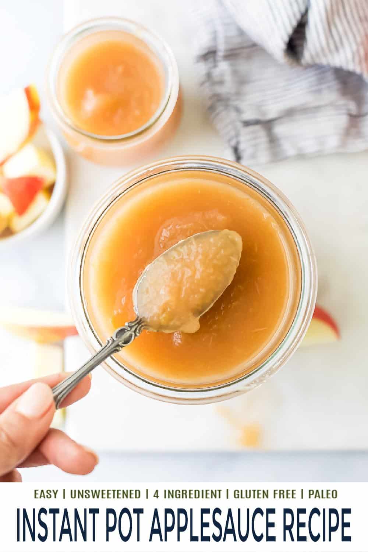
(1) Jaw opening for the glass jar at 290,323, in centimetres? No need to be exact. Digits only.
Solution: 11
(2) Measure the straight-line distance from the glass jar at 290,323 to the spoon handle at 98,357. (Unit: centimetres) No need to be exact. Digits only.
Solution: 9
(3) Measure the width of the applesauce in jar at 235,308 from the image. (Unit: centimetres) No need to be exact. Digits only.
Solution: 10
